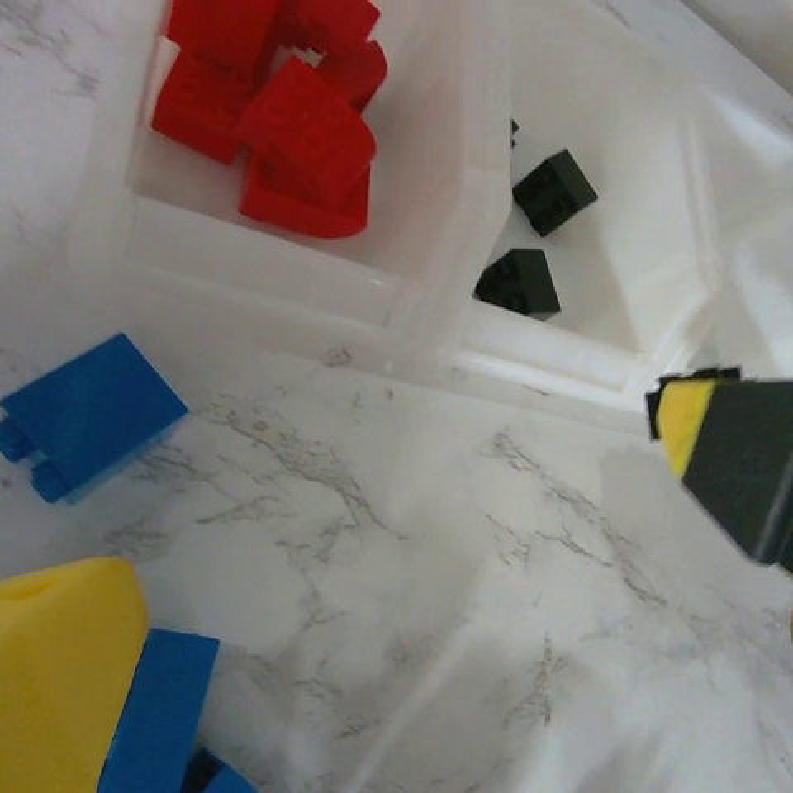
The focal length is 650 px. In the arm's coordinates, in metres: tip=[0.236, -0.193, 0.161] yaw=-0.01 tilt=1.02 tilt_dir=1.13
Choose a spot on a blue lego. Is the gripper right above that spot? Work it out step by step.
Blue lego: pixel (96, 412)
Where the gripper would land: (212, 618)
Error right in the picture: about -0.048 m
Error up in the picture: about 0.054 m
Picture right, in the arm's axes = (cos(yaw), sin(yaw)) = (cos(-0.01), sin(-0.01)) = (1.000, -0.010)
Picture up, in the arm's axes = (-sin(yaw), cos(yaw)) = (0.010, 1.000)
Move = error right * picture right + error up * picture up = -0.048 * (1.000, -0.010) + 0.054 * (0.010, 1.000) = (-0.047, 0.054) m
Target = tip + move = (0.236, -0.193) + (-0.047, 0.054) = (0.189, -0.139) m
Distance to move = sqrt((-0.047)^2 + 0.054^2) = 0.072 m
Lined up (within 0.02 m)? 0.072 >= 0.02, so no
